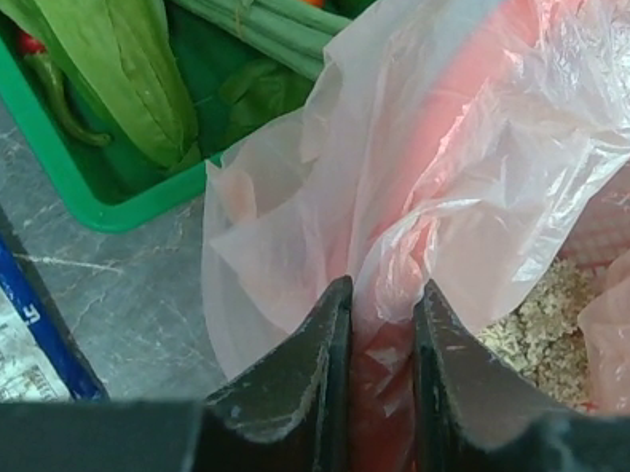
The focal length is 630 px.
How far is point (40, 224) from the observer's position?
0.326 meters

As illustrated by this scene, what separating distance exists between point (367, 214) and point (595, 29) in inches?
2.98

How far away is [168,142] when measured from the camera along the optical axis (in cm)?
30.8

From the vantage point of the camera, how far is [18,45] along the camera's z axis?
0.996 ft

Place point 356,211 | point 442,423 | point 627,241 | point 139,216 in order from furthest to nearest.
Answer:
point 627,241, point 139,216, point 356,211, point 442,423

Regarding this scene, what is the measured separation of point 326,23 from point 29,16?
134 mm

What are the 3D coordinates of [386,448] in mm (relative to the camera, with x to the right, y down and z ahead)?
(14, 40, 118)

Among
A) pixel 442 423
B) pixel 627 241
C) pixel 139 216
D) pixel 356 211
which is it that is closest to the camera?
pixel 442 423

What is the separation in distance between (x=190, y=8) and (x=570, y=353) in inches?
10.74

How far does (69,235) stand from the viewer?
0.328 metres

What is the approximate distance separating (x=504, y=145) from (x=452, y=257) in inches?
1.13

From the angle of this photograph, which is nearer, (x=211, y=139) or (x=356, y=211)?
(x=356, y=211)

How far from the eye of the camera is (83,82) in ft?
0.968

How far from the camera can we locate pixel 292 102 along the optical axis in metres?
0.336

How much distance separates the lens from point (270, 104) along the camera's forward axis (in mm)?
339

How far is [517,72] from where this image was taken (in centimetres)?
13.2

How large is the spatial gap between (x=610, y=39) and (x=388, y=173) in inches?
2.83

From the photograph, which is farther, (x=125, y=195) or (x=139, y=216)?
(x=125, y=195)

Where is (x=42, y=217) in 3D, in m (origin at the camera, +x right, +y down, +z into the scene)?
(-0.133, -0.009, 0.326)

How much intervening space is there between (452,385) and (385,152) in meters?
0.061

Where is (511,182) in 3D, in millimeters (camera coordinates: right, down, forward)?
(45, -12, 141)

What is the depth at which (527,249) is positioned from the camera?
150mm

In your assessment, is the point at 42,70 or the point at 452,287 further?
the point at 42,70
